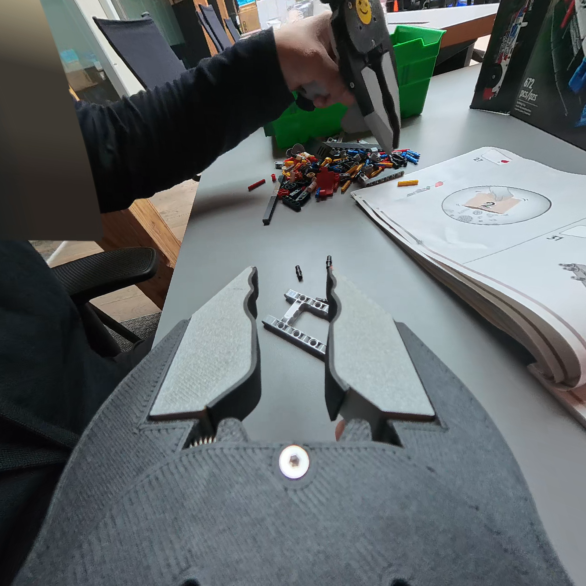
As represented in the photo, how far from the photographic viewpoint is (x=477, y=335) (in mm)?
172

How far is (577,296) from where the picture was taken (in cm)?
13.5

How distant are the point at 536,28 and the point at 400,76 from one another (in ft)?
0.522

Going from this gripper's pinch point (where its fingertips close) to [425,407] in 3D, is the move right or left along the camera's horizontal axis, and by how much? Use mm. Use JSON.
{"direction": "right", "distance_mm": 35}

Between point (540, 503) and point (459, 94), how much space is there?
62.0 centimetres

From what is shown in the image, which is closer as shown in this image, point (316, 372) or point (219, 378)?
point (219, 378)

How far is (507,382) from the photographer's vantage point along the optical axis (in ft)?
0.492

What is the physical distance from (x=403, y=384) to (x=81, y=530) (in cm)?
7.6

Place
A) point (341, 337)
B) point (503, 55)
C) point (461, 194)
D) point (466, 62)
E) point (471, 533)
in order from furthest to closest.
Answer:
point (466, 62) → point (503, 55) → point (461, 194) → point (341, 337) → point (471, 533)

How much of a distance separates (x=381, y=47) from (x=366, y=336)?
365 mm

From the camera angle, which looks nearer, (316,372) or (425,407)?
(425,407)

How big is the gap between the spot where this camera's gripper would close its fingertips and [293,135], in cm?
41.1

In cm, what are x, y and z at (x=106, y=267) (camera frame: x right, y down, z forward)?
(-27.0, -3.6, 35.6)

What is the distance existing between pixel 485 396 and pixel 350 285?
0.377 feet

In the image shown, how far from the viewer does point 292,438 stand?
15.4 cm

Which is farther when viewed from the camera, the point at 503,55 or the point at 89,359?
the point at 503,55

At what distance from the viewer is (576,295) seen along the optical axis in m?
0.135

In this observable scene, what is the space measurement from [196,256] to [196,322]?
233mm

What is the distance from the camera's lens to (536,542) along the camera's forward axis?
0.043 meters

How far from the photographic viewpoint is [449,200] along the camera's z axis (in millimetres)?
266

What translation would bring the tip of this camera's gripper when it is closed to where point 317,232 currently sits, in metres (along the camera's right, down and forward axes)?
(0.028, -0.056, 0.132)

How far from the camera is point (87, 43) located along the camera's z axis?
329.8 cm

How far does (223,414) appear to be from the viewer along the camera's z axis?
0.065m

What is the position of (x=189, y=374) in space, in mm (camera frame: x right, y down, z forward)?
(-31, 24, 72)

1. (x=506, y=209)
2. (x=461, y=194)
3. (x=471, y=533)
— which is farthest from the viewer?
(x=461, y=194)

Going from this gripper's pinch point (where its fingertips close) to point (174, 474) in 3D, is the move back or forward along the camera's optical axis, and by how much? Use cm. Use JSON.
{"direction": "back", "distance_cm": 10.5}

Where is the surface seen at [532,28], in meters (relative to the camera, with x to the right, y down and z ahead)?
(0.302, -0.334, 0.310)
